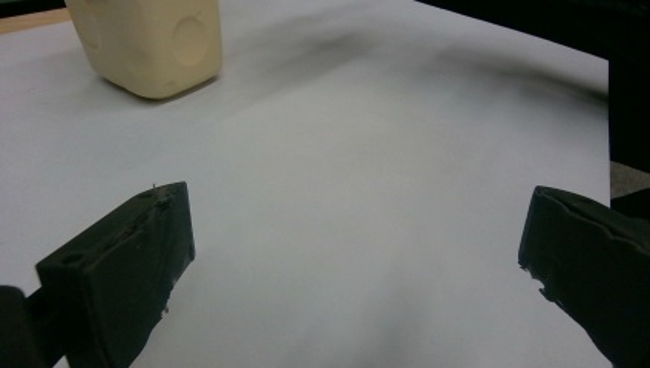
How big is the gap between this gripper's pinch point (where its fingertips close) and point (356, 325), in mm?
68

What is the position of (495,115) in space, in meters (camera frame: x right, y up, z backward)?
(0.159, 0.064, -0.308)

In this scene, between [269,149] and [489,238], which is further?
[269,149]

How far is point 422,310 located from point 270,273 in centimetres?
7.6

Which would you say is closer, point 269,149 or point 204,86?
point 269,149

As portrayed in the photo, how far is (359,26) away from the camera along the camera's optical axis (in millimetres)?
432

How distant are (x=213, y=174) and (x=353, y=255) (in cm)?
10.0

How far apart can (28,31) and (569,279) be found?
44.3 cm

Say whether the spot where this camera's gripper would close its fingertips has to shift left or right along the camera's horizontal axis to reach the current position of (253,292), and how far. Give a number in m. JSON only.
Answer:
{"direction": "left", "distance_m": 0.043}

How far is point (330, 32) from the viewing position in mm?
405

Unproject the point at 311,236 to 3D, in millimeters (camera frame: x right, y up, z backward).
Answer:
(-7, -29, -183)

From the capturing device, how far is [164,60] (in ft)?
0.76

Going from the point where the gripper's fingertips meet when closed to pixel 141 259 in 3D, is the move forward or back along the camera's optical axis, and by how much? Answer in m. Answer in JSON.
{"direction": "back", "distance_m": 0.049}

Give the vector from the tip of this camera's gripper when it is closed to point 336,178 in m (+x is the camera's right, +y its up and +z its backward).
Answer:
(-0.002, 0.011, -0.105)

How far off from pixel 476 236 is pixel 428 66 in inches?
9.32

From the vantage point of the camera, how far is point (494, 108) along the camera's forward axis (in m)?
0.32

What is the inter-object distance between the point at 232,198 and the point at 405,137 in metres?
0.14

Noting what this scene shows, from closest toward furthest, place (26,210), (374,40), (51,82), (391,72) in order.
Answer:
(26,210) < (51,82) < (391,72) < (374,40)

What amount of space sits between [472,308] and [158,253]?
0.494ft

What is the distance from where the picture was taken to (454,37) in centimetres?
44.7

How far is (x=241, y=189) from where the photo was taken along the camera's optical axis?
201 mm

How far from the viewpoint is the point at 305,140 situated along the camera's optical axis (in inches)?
9.60

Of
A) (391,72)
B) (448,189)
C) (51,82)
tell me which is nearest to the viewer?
(448,189)

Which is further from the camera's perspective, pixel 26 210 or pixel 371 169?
pixel 371 169

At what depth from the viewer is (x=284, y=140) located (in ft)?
0.79

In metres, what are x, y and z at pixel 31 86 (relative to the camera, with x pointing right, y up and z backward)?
(-0.222, 0.074, -0.250)

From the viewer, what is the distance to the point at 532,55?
0.44 m
